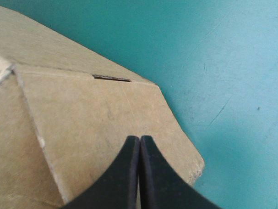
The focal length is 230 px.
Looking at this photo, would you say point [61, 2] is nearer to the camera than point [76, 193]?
no
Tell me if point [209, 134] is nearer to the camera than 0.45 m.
yes
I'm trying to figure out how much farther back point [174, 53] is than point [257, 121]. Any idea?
~0.043 m
